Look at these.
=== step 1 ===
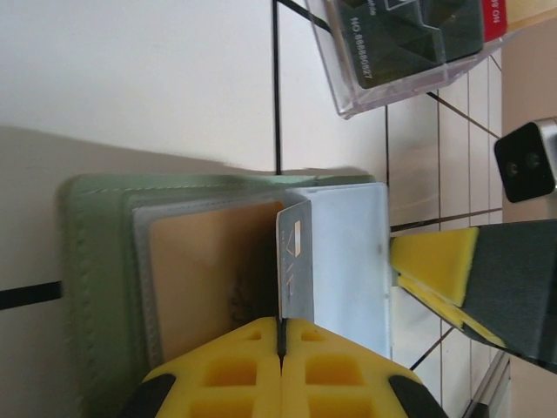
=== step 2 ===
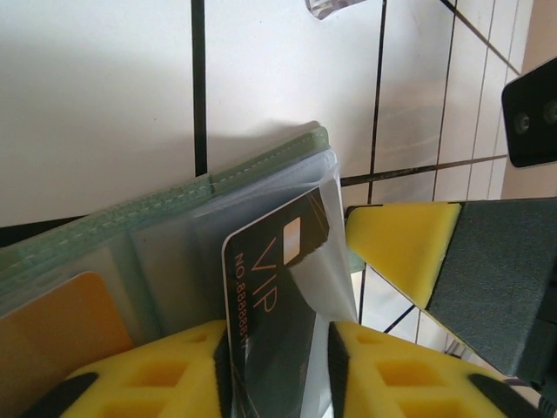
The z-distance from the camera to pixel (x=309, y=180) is 4.7 inches.
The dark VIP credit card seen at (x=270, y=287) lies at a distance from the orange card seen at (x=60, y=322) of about 2.0 inches.
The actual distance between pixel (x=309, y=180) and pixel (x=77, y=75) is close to 2.9 inches.
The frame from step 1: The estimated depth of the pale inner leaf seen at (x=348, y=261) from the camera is 6.1 inches.
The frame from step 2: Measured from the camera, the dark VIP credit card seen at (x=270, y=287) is 3.8 inches away.
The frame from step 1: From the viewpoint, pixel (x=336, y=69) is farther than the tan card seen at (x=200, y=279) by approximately 2.6 inches.
